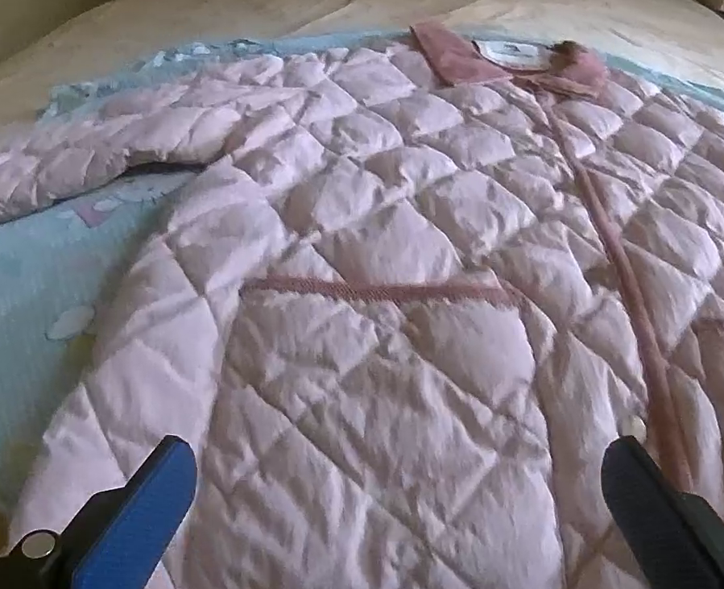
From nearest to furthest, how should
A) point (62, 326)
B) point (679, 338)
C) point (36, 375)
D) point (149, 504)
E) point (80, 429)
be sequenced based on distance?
point (149, 504), point (80, 429), point (679, 338), point (36, 375), point (62, 326)

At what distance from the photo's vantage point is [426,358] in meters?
0.216

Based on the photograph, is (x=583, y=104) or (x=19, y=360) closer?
(x=19, y=360)

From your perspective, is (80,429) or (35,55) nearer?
(80,429)

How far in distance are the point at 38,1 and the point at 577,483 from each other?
268.6 cm

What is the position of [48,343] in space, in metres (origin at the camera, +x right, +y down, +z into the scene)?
(-0.201, 0.030, 0.271)

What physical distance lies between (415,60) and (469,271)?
13.21 inches

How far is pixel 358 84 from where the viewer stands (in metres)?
0.459

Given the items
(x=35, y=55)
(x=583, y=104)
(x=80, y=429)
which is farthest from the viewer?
(x=35, y=55)

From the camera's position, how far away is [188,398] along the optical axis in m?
0.205

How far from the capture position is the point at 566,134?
401mm

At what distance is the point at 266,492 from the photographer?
179 millimetres

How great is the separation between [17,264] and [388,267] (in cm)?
29.6

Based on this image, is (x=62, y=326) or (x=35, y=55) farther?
(x=35, y=55)

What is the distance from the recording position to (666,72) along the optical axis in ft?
2.060

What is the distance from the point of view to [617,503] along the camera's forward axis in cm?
9.2

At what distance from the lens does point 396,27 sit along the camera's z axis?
699 mm

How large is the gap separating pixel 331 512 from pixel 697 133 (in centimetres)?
49.5

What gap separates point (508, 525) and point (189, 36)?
89.5cm

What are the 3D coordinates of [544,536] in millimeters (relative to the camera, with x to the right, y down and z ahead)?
(70, 94, 166)

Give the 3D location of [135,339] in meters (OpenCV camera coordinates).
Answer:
(-0.107, 0.021, 0.217)

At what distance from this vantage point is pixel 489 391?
0.670 ft

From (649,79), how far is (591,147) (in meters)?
0.291
